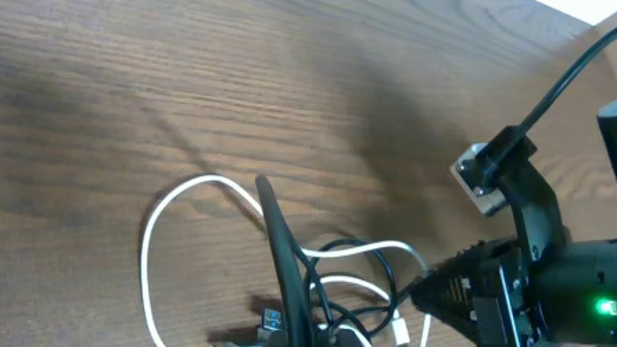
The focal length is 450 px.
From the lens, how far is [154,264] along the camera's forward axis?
265 millimetres

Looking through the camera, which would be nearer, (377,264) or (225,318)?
(225,318)

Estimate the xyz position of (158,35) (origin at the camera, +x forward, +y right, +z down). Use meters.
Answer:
(0.327, -0.107, -0.098)

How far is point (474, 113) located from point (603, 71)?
47.1 centimetres

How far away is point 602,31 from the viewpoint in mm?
868

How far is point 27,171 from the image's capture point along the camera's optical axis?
9.73 inches

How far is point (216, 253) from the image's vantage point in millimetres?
289

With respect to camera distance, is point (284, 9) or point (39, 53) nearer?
point (39, 53)

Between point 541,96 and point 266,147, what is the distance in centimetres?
47.1

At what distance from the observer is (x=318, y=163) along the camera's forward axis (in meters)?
0.36

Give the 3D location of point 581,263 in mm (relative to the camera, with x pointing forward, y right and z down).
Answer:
(231, 144, 47)

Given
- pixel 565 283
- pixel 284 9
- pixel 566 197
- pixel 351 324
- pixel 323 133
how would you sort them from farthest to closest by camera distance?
pixel 566 197
pixel 284 9
pixel 323 133
pixel 351 324
pixel 565 283

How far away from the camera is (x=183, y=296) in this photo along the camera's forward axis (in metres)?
0.27

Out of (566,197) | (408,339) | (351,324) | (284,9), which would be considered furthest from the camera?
(566,197)

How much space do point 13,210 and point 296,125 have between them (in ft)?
0.67

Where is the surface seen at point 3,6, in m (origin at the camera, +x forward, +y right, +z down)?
(0.276, -0.183, -0.100)

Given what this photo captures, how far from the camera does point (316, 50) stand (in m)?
0.41

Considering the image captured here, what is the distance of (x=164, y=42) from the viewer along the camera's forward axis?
32.8 centimetres

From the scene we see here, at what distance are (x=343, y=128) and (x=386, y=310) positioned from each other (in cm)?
15.6

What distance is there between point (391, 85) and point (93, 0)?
0.27m

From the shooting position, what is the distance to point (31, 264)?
231 millimetres

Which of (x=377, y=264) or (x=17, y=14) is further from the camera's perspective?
(x=377, y=264)

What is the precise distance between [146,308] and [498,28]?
23.54 inches
